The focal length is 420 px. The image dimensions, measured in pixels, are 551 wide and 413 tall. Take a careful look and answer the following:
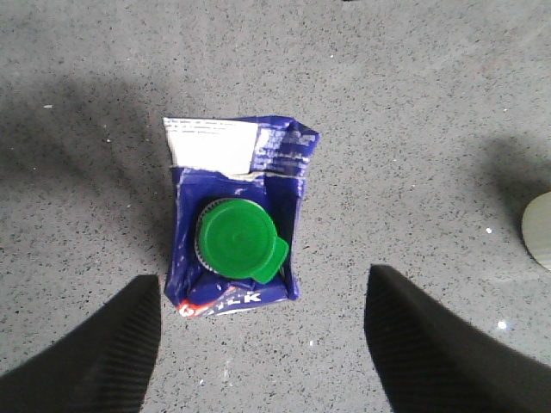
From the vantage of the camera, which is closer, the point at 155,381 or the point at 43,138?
the point at 155,381

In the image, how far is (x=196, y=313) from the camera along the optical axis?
0.612 ft

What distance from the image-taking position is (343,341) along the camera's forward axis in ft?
1.159

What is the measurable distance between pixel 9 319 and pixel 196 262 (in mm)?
240

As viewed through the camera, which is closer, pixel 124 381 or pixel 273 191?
pixel 124 381

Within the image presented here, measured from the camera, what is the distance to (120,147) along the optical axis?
1.220 feet

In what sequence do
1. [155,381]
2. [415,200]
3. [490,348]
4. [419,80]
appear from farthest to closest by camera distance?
1. [419,80]
2. [415,200]
3. [155,381]
4. [490,348]

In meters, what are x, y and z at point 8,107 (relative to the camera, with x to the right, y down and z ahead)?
(-0.232, -0.070, 0.369)

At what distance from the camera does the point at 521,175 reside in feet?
1.354

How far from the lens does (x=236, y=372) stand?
335 mm

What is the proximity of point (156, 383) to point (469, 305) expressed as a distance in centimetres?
27.0

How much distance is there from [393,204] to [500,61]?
201 millimetres

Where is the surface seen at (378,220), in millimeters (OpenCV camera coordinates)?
(93, 30, 384)

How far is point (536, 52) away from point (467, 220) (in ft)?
0.692

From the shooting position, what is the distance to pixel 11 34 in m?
0.386

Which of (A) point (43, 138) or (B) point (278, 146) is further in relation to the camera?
(A) point (43, 138)

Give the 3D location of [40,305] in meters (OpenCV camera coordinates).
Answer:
(-0.184, 0.093, 0.333)

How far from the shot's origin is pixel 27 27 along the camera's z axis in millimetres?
390

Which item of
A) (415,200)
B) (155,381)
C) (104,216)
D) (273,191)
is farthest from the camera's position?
(415,200)

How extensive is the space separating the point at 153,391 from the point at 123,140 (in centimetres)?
20.7

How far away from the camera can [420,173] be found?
1.315ft

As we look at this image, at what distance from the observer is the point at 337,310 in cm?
35.9

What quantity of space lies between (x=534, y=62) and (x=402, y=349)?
46.6 cm
